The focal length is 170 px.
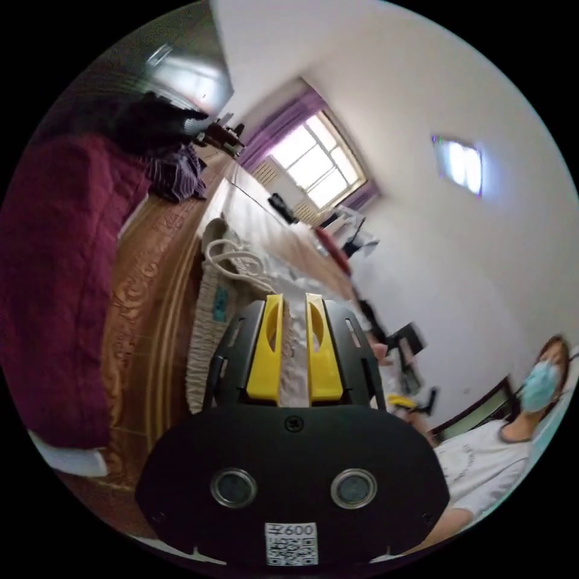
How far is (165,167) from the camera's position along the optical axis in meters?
0.262

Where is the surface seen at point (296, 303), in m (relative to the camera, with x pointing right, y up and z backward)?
(0.009, -0.023, -0.501)

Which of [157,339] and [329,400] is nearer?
[329,400]

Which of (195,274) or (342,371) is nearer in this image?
(342,371)

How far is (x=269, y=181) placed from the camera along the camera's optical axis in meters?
3.493

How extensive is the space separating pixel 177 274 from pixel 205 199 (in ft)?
1.169

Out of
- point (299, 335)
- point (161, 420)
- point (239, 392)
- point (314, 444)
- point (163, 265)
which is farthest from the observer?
point (299, 335)

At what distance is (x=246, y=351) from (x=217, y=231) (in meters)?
0.330

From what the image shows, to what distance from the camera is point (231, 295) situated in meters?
0.284

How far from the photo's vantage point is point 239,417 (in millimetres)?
47

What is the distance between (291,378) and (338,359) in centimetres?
24.8

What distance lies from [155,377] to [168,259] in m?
0.185

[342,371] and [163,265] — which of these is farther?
[163,265]

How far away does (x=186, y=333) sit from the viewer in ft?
0.628

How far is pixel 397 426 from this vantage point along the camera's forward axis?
4.2cm

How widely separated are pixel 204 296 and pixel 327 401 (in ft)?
0.787

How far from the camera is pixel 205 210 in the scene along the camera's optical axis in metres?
0.406

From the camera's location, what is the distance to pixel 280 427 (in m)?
0.045

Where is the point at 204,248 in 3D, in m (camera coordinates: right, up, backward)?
(-0.173, 0.090, -0.299)

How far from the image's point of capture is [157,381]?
5.10 inches

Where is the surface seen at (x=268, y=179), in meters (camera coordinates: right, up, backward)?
(-0.597, 2.720, -3.439)

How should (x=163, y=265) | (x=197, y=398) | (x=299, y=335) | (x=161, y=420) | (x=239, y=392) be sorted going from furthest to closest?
(x=299, y=335), (x=163, y=265), (x=197, y=398), (x=161, y=420), (x=239, y=392)

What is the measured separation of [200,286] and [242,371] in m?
0.223
